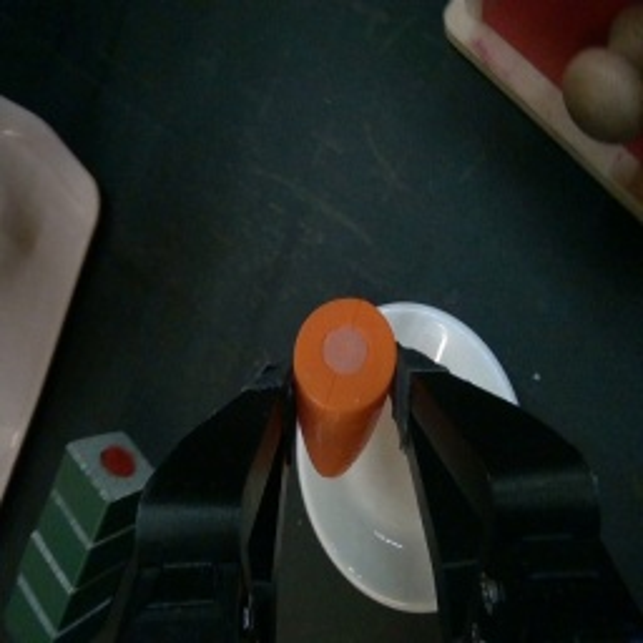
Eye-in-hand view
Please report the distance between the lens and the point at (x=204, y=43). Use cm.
24 centimetres
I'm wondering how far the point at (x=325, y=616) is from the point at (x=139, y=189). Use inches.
8 inches
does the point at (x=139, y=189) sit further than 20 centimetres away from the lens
yes
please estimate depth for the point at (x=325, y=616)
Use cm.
19 centimetres
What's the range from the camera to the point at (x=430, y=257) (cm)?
18 centimetres
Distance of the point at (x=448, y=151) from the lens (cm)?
18 centimetres
